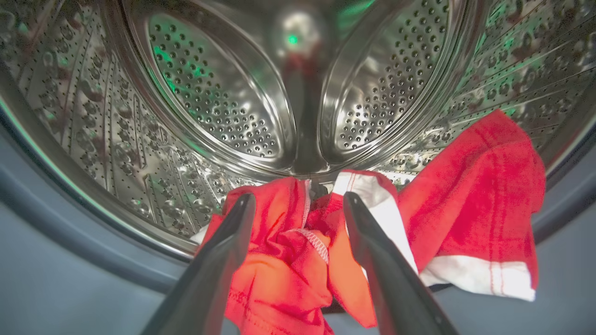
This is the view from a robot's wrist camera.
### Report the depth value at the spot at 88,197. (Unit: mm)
about 167 mm

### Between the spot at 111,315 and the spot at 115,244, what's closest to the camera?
the spot at 111,315

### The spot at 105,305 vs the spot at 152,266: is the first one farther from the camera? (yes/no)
no

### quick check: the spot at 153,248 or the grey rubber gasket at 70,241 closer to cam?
the grey rubber gasket at 70,241

